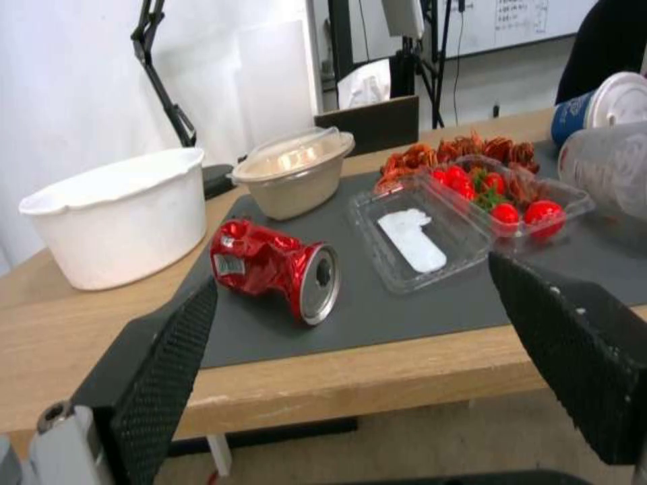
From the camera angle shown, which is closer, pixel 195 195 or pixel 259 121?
pixel 195 195

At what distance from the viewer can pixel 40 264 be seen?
0.52 meters

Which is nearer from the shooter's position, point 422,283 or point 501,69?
point 422,283

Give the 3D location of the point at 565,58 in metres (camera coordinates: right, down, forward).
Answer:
(1.955, -1.126, 2.611)

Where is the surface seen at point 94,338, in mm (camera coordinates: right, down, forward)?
(-227, 70, 327)

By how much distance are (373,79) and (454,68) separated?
89.75 inches

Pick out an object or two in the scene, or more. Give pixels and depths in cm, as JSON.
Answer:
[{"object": "can", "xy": [275, 266], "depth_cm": 27.8}]

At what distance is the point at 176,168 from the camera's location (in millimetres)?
536

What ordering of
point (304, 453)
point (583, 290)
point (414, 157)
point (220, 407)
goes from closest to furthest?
1. point (583, 290)
2. point (220, 407)
3. point (414, 157)
4. point (304, 453)

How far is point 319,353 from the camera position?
0.25 meters

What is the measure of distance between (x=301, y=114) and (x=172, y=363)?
73.1 centimetres

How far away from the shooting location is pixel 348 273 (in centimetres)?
33.2

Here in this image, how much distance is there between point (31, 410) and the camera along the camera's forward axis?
0.844 feet

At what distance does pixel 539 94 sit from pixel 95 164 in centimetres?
314.3

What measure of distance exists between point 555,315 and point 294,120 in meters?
0.74

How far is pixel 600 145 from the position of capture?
1.095ft

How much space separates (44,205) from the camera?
1.397 feet

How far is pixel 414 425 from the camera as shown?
110.8cm
